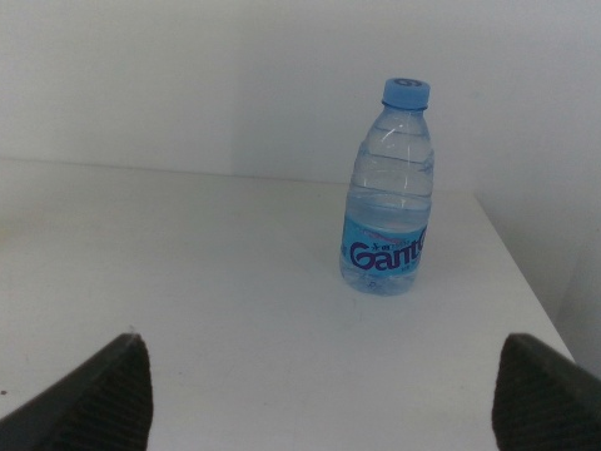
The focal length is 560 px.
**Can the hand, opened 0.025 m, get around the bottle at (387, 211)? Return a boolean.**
false

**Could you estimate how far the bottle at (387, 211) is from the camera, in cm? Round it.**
41 cm

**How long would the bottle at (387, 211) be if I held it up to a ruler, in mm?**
161 mm

